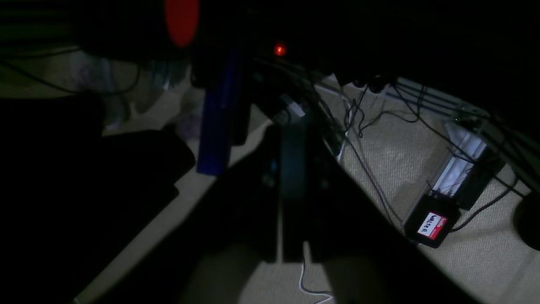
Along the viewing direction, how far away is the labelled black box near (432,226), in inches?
34.3 in, roughly.

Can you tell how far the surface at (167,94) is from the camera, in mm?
Approximately 990 mm.

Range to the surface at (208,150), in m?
Close to 0.195 m.

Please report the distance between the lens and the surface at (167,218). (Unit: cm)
123.7 cm from the camera.

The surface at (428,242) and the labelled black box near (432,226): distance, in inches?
I'd say 2.0 in.

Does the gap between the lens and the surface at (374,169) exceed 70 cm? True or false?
True.

